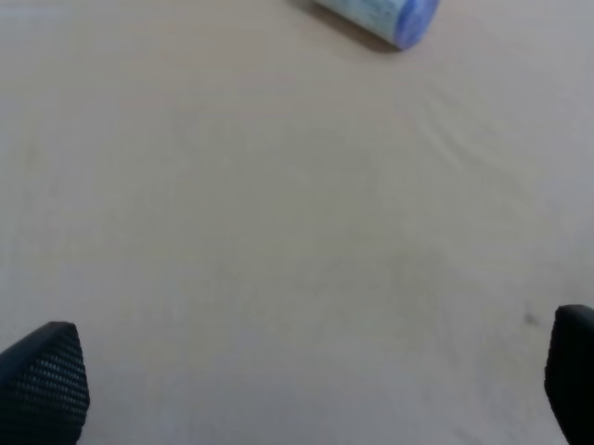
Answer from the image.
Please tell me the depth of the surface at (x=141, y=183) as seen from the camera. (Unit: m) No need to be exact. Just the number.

0.43

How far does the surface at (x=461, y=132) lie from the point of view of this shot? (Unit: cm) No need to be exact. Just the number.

48

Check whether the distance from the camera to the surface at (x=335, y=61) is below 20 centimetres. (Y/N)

N

